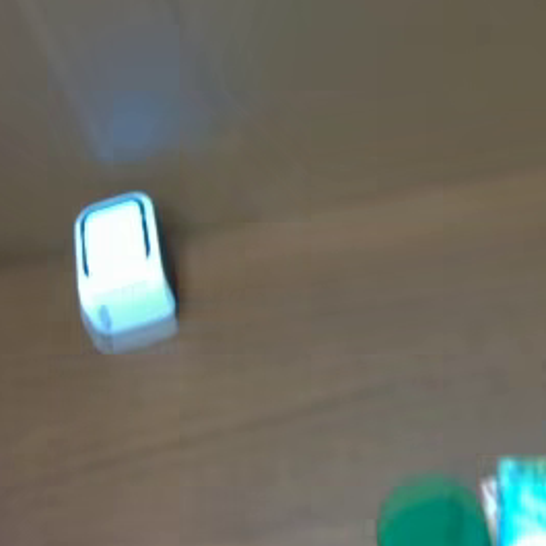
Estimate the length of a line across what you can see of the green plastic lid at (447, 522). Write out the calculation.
Actual size: about 6.2 cm
Opposite edges: (378, 522), (485, 522)
Apparent size = 485 - 378 = 107 px
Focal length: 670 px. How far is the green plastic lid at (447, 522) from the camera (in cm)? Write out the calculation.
Depth = focal length * actual size / apparent size = 670 * 6.2 / 107 = 38.8 cm
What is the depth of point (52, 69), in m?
0.69
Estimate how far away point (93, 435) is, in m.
0.61
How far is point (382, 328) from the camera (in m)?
0.62
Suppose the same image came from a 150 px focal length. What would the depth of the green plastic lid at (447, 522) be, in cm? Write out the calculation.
Depth = focal length * actual size / apparent size = 150 * 6.2 / 107 = 8.7 cm
